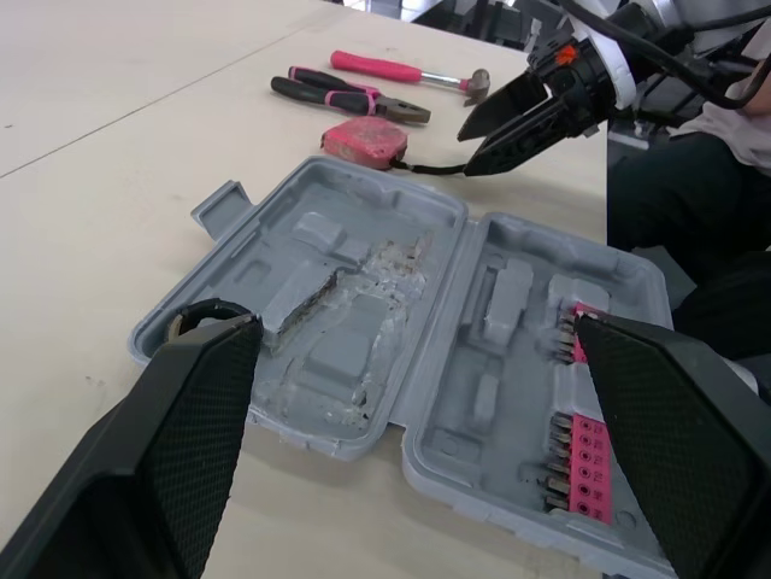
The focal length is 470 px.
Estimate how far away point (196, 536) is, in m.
0.070
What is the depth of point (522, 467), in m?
0.201
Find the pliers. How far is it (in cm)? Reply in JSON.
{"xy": [306, 85], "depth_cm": 44.6}
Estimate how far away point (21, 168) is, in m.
0.311
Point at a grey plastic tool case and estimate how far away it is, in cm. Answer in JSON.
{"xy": [407, 313], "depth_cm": 25.5}
